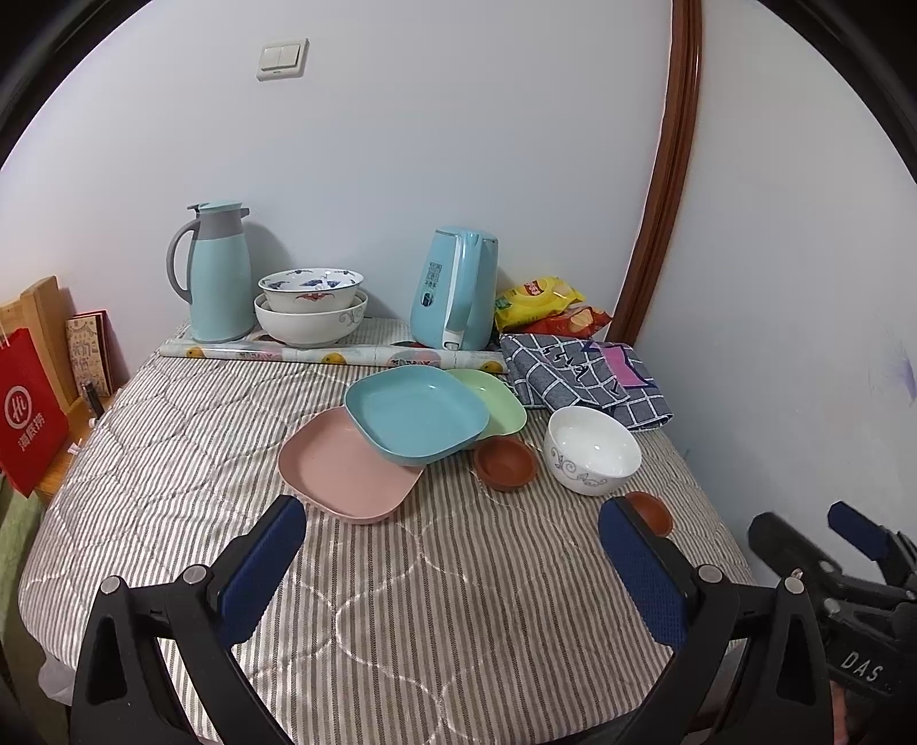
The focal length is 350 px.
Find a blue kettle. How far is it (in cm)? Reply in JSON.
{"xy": [457, 290], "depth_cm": 47.9}
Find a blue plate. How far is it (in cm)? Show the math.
Location: (415, 412)
Edge pixels: (365, 436), (465, 386)
Size in pixels = √((465 - 365)² + (436 - 386)²) = 112 px
Actual size ≈ 13.2 cm
Distance = focal length · actual size / size in pixels = 350 · 13.2 / 112 = 41.2 cm
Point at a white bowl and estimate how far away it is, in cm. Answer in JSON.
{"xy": [590, 451], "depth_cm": 42.3}
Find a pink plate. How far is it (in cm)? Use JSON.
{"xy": [329, 464], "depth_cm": 36.1}
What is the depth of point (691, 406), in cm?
59.2
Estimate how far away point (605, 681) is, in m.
0.208
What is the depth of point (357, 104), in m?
0.448
